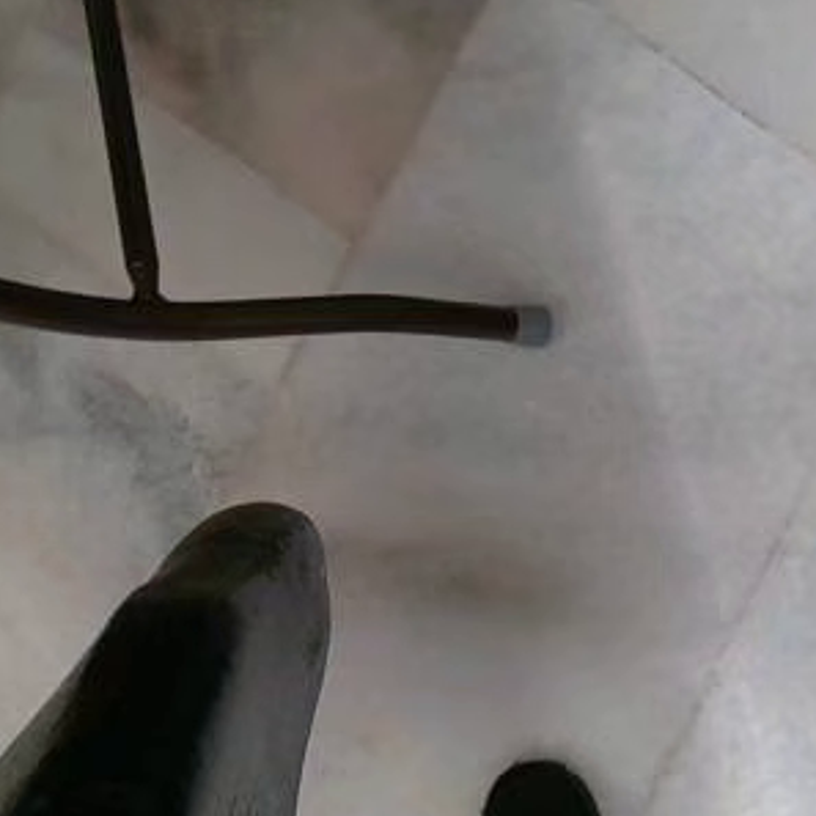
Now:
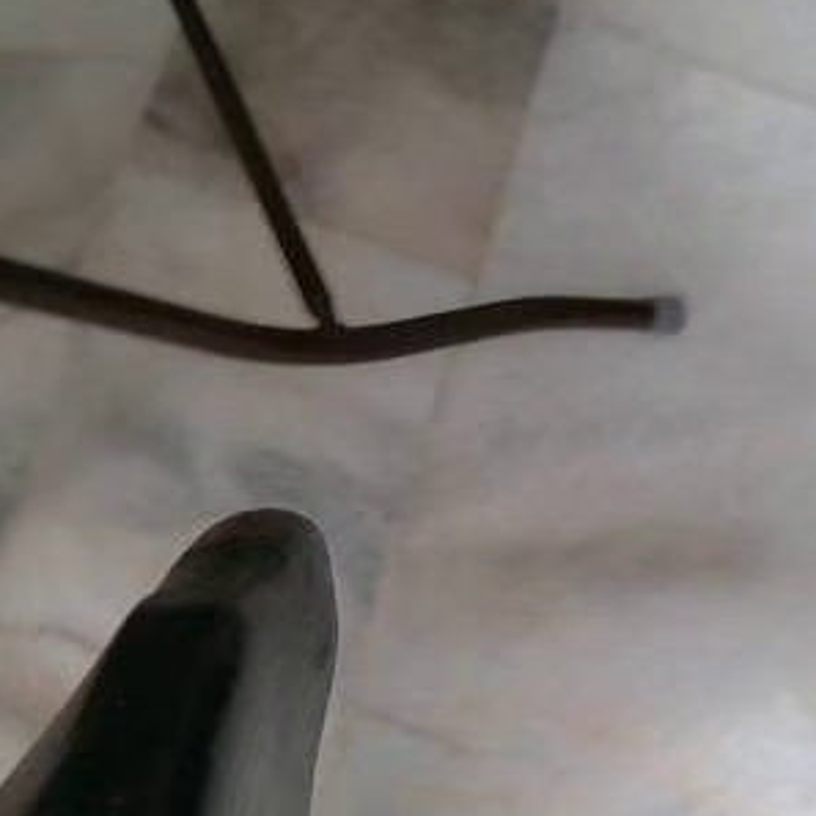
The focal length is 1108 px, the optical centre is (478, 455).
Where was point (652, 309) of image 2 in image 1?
[517, 320]
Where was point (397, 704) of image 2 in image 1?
hidden
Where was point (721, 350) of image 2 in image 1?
[584, 375]
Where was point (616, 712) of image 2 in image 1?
[386, 725]
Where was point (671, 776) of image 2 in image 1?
[423, 798]
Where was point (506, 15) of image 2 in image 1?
out of view
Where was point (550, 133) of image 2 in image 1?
[474, 89]
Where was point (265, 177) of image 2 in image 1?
[122, 109]
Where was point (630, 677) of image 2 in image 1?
[408, 693]
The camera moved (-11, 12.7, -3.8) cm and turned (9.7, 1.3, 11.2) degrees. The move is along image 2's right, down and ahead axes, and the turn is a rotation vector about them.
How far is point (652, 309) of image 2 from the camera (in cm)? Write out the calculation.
Match in image 1: (517, 320)
Lens distortion: small
Without the rotation = (517, 320) rotated by (-9.7, -1.3, -11.2) degrees = (483, 505)
Shift in y = 505 - 309 = 196 px
Pixels from centre = 505 - 455 = 50 px
Depth = (focal length * move down - pixels from centre * move ahead) / shift = (1108 * 12.7 - 50 * (-3.8)) / 196 = (14071.6 - (-190)) / 196 = 14261.6 / 196 = 72.8 cm
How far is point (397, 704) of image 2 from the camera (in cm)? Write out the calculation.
Match in image 1: hidden, so can't triangulate
Estimated depth: about 69.8 cm
